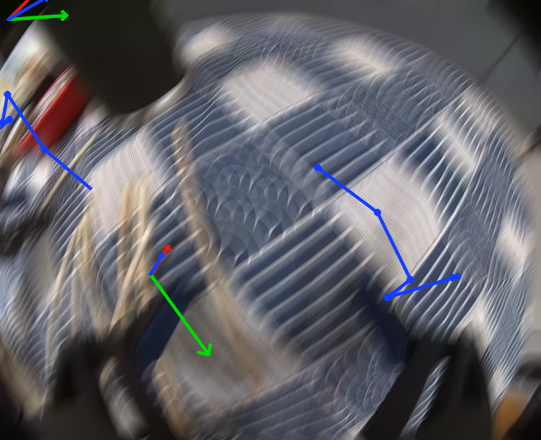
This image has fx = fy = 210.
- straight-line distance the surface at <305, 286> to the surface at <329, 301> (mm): 17
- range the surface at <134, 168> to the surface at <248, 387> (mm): 178
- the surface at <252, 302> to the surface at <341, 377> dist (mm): 75
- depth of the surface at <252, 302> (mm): 113
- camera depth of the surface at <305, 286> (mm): 115
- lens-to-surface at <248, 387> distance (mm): 99
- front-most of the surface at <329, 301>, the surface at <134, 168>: surface at <329, 301>
